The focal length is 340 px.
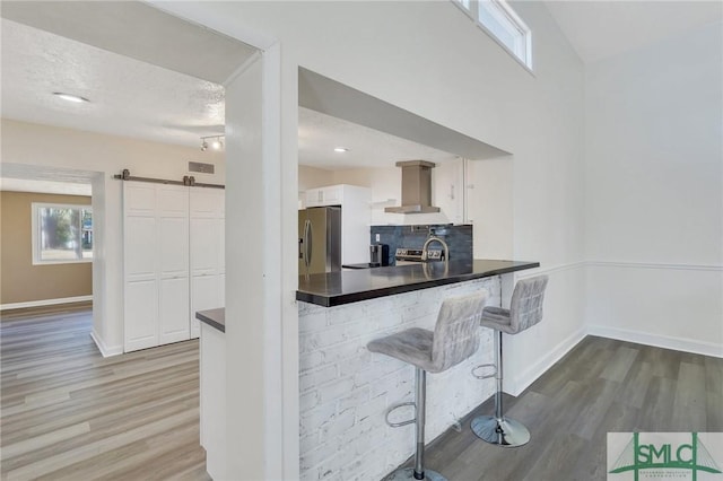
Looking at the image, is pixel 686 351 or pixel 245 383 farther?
pixel 686 351

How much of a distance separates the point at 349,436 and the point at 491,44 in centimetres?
281

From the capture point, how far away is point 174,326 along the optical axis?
4332 millimetres

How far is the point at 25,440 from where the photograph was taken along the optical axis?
2.29 metres

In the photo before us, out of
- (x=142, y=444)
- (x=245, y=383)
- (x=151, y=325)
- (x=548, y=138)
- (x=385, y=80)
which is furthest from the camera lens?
(x=151, y=325)

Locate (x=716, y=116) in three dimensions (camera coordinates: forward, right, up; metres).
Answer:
(3.72, 3.85, 1.34)

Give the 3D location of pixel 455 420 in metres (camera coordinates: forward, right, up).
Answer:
(2.43, 0.67, -1.27)

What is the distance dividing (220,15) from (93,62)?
171 centimetres

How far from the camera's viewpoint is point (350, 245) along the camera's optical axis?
5406 millimetres

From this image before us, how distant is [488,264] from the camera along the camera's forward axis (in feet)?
8.28

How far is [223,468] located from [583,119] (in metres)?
5.36

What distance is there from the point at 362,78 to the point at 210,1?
680 millimetres

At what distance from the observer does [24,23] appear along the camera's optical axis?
102cm

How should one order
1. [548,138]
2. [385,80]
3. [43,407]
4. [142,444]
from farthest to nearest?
[548,138], [43,407], [142,444], [385,80]

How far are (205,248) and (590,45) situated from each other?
5.45m

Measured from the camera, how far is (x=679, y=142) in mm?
3934

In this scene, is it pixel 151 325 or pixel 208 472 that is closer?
pixel 208 472

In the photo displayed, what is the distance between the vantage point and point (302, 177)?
218 inches

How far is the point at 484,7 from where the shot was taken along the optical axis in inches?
109

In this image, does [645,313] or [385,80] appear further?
[645,313]

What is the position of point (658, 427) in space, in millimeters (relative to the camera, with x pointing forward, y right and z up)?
(2367, 2043, -1288)

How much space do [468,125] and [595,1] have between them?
99.2 inches

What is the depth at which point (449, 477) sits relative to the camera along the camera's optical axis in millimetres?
1913
